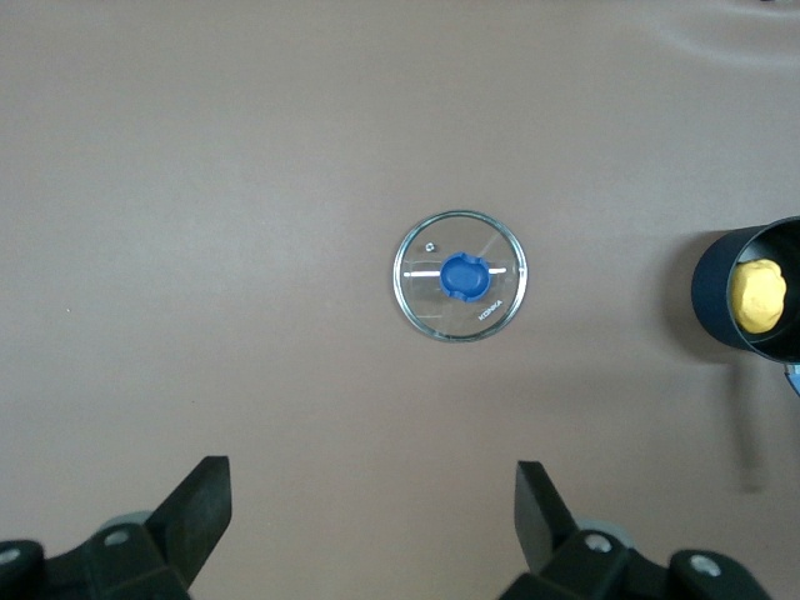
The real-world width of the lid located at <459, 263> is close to 17cm.
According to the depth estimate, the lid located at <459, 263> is 58cm from the camera.
